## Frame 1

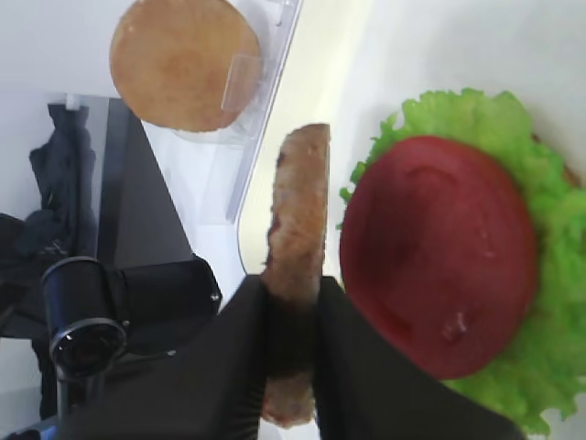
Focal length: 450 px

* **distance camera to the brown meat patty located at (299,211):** 0.109m
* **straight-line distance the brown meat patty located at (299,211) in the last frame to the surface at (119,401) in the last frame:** 0.059m
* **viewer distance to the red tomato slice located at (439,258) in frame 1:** 0.146m
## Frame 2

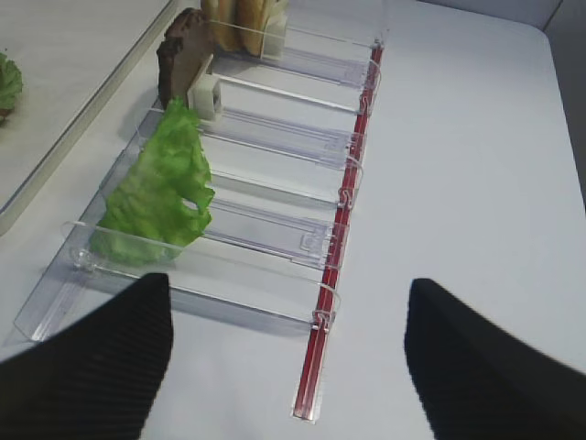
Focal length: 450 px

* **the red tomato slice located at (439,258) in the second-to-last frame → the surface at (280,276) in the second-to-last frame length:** 0.064m
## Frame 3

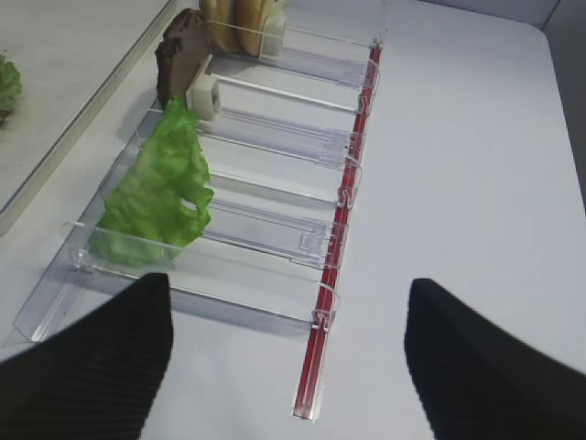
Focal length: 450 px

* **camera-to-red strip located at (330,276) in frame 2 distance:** 0.322m
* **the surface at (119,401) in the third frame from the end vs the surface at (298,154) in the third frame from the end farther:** The surface at (298,154) in the third frame from the end
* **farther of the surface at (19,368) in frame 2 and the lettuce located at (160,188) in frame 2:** The lettuce located at (160,188) in frame 2
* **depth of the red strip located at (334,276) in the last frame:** 0.323m
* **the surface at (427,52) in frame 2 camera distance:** 0.505m
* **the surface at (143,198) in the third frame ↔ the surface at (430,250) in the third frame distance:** 0.214m
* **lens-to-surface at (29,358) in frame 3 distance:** 0.075m
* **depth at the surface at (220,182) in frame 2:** 0.365m
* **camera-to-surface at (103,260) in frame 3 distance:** 0.307m
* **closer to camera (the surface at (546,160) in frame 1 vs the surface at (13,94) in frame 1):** The surface at (546,160) in frame 1
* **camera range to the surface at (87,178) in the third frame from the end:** 1.139m
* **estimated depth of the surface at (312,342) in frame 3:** 0.292m
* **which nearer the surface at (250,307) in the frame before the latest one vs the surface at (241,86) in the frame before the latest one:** The surface at (250,307) in the frame before the latest one
